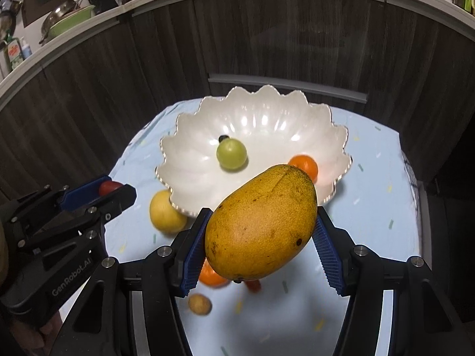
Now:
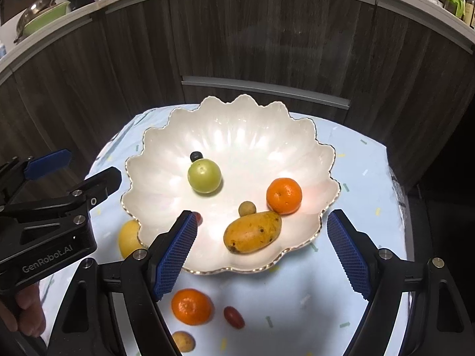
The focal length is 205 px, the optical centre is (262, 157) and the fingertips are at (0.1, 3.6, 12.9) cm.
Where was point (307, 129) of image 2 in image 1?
[323, 114]
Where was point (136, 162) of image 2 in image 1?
[170, 141]
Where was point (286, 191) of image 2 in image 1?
[303, 166]
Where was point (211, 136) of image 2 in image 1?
[238, 121]
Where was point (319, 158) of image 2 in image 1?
[334, 138]
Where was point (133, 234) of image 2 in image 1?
[164, 199]
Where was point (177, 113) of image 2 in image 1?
[207, 101]
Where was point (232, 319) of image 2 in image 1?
[250, 283]
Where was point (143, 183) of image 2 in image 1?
[175, 159]
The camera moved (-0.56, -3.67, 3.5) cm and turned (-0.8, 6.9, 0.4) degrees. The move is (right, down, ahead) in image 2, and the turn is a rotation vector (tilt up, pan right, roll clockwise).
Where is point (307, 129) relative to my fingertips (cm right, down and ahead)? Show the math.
In image 1: (323, 114)
Lens distortion: too large to triangulate
Depth ≈ 30.2 cm
Right of the camera ≈ 6.8 cm
Down from the camera ≈ -4.2 cm
From the fingertips = (right, down, depth) - fingertips = (6.8, -4.2, 30.2) - (0.1, 3.6, 12.9) = (6.7, -7.8, 17.3) cm
Between the fingers? no
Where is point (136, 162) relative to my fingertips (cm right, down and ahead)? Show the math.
In image 1: (170, 141)
Lens distortion: too large to triangulate
Depth ≈ 25.2 cm
Right of the camera ≈ -17.9 cm
Down from the camera ≈ 0.8 cm
From the fingertips = (right, down, depth) - fingertips = (-17.9, 0.8, 25.2) - (0.1, 3.6, 12.9) = (-18.0, -2.8, 12.3) cm
Between the fingers? no
